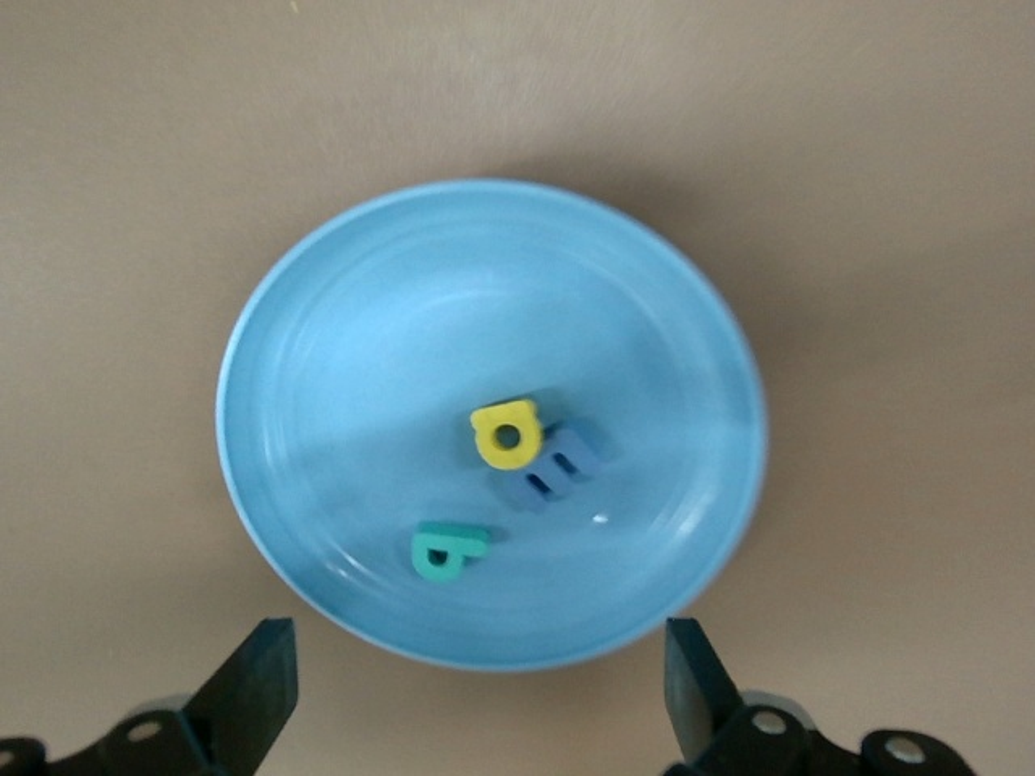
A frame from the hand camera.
> narrower than 9 centimetres, the blue plate at column 405, row 324?
No
> What distance is the blue plate at column 405, row 324 from the camera at? Measure in cm. A rough figure will do. Spell it out.
Twenty-three centimetres
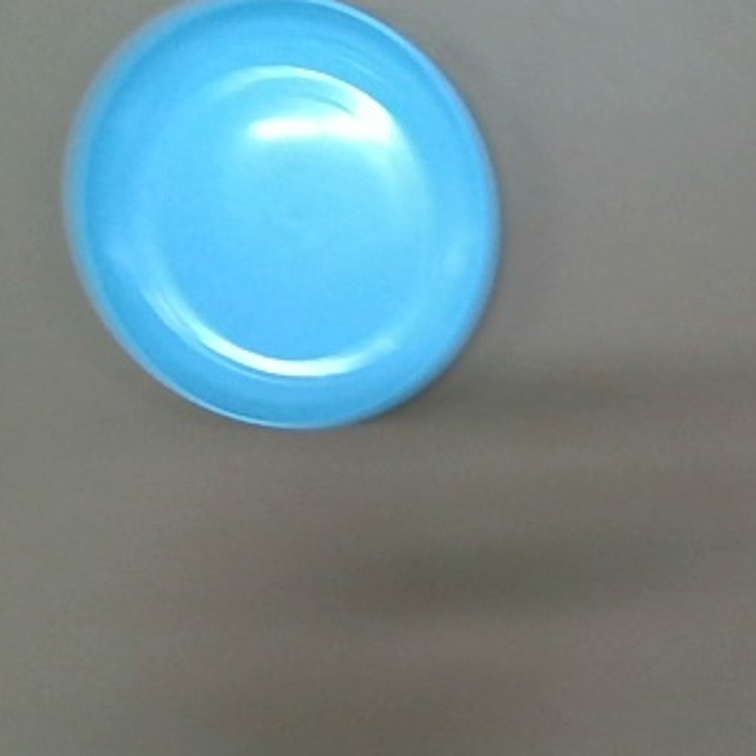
> What distance is the blue plate at column 286, row 210 from the camera at? Measure in cm. A rough figure will do. Spell it out.
Forty-seven centimetres
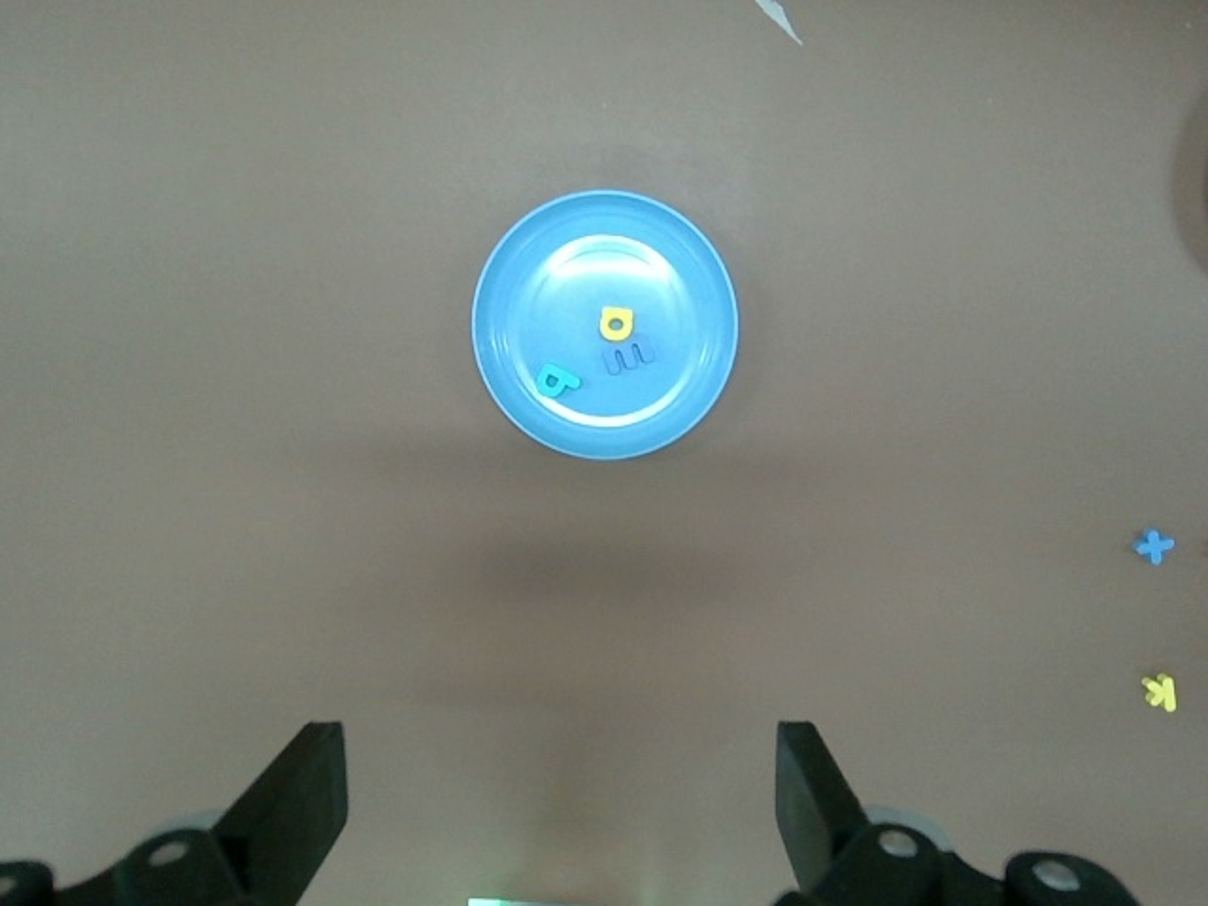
> What distance is the blue plate at column 569, row 284 from the camera at? Measure in cm. A rough figure will do. Spell it out.
Fifty-five centimetres
